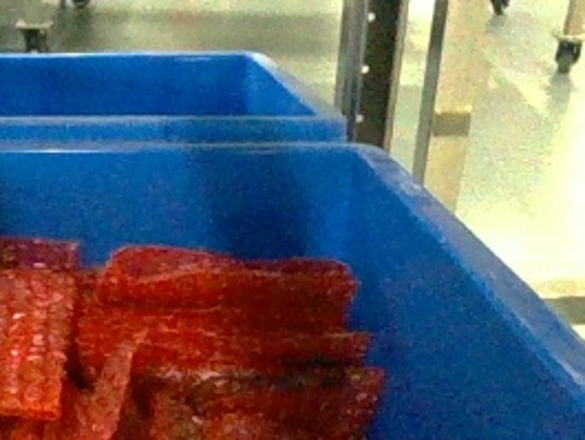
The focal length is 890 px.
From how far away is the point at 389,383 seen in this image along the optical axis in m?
0.43

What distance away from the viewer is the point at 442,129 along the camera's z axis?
33.85 inches

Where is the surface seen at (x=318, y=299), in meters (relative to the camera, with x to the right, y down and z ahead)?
(0.013, 0.043, 0.471)

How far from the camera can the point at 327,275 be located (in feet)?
1.56

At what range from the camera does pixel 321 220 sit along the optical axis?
22.11 inches

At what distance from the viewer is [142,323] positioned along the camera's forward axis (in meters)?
0.44

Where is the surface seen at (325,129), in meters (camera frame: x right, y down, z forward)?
(0.020, -0.057, 0.589)

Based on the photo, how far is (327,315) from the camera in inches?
18.76

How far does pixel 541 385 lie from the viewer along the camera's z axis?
26.6cm

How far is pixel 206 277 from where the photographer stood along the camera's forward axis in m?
0.46

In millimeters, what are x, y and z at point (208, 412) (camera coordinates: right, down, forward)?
(-41, 93, 420)

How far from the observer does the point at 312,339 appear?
1.503ft
